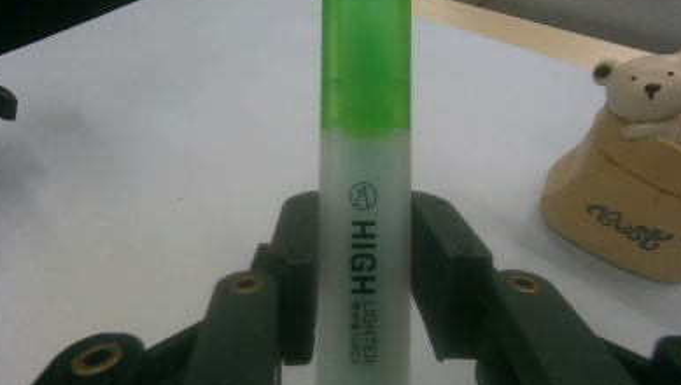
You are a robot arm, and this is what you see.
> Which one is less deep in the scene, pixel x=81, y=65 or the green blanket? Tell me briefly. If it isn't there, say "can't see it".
can't see it
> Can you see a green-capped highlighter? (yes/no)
yes
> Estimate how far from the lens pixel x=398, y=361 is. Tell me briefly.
Pixel x=398, y=361 sits about 8.2 centimetres away.
